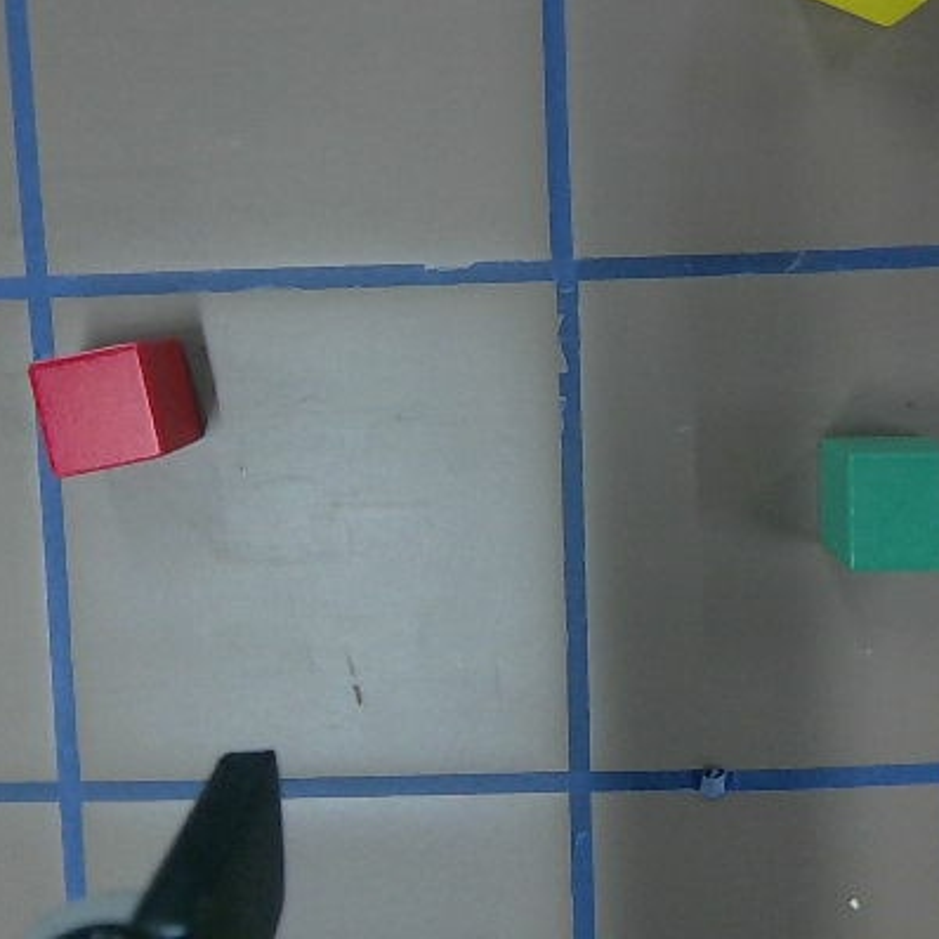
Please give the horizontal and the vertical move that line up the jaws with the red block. left by 7.1 inches and up by 0.5 inches
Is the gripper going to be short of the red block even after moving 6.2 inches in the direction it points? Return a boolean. true
